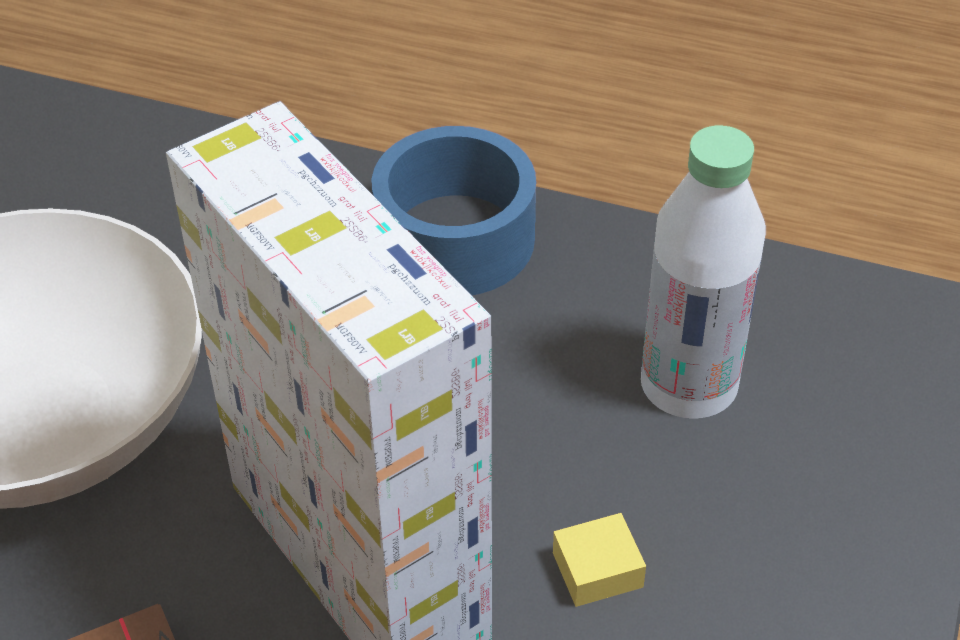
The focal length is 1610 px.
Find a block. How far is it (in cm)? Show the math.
Pixel: (598, 559)
Opposite edges: (560, 570), (637, 548)
Size in the image = √((637 − 560)² + (570 − 548)²) = 80 px
Real size ≈ 3.9 cm
Depth = focal length × real size ÷ size in the image = 1610 × 3.9 ÷ 80 = 78.5 cm
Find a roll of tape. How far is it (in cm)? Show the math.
Pixel: (470, 175)
Opposite edges: (410, 135), (530, 257)
Size in the image = √((530 − 410)² + (257 − 135)²) = 171 px
Real size ≈ 10.2 cm
Depth = focal length × real size ÷ size in the image = 1610 × 10.2 ÷ 171 = 96.0 cm
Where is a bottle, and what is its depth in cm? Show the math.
Pixel: (703, 279)
Opposite edges: (652, 265), (757, 278)
Size in the image = √((757 − 652)² + (278 − 265)²) = 106 px
Real size ≈ 5.3 cm
Depth = focal length × real size ÷ size in the image = 1610 × 5.3 ÷ 106 = 80.5 cm
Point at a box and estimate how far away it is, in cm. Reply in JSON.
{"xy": [342, 381], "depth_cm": 60.7}
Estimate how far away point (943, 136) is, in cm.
197.8
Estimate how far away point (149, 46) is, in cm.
210.8
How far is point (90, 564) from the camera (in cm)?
81.0
